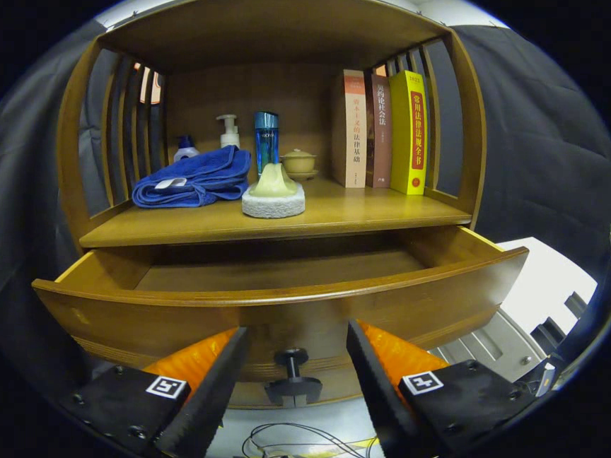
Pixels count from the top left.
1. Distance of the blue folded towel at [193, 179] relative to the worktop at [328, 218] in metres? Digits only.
0.211
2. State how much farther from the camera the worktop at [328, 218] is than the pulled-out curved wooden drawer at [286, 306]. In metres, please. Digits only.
0.125
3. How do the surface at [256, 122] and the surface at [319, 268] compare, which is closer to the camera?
surface at [319, 268]
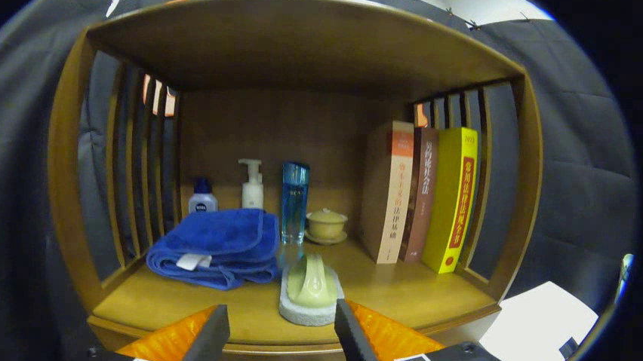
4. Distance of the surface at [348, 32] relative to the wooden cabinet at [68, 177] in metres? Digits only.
0.359
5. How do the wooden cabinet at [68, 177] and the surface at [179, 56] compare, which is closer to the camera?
wooden cabinet at [68, 177]
